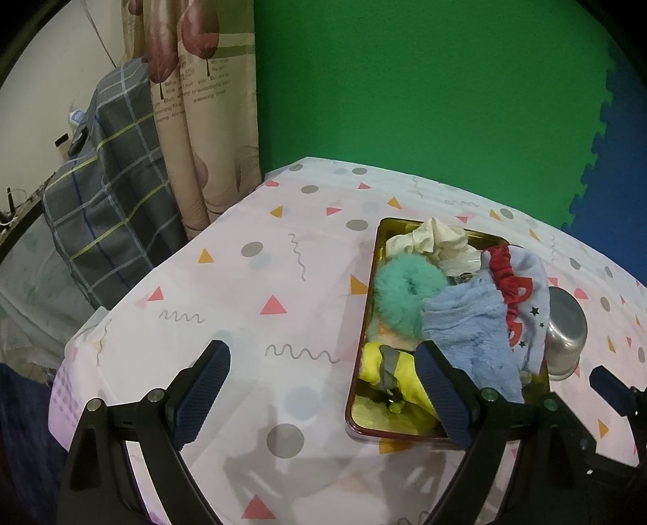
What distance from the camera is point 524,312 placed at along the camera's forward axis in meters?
0.158

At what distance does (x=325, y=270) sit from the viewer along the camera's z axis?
0.973ft

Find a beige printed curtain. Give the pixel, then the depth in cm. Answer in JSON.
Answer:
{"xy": [202, 121], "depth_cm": 34.3}

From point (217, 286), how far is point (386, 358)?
0.218m

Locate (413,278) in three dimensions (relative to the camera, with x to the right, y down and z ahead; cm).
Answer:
(7.9, 0.4, 20.6)

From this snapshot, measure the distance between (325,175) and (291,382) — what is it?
15.91 inches

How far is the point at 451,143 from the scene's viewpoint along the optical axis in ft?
1.267

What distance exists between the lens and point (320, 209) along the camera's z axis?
1.280 ft

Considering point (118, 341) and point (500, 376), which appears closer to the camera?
point (500, 376)

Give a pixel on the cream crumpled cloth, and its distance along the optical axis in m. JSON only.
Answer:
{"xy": [436, 240], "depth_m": 0.221}

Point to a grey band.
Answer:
(390,374)

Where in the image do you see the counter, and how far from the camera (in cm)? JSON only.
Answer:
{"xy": [243, 290], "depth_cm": 28.2}

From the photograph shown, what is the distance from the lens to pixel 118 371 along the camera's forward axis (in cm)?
20.0

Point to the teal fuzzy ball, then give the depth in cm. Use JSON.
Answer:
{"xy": [405, 294], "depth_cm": 19.9}

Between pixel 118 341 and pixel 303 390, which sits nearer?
pixel 303 390

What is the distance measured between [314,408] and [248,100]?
584mm

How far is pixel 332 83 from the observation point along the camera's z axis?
41.9 centimetres

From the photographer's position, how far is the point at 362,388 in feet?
0.651

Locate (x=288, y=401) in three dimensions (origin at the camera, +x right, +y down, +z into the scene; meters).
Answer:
(-0.029, 0.110, 0.195)

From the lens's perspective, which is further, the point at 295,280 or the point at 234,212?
the point at 234,212

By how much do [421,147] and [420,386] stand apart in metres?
0.450

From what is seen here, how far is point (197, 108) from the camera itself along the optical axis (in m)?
0.319
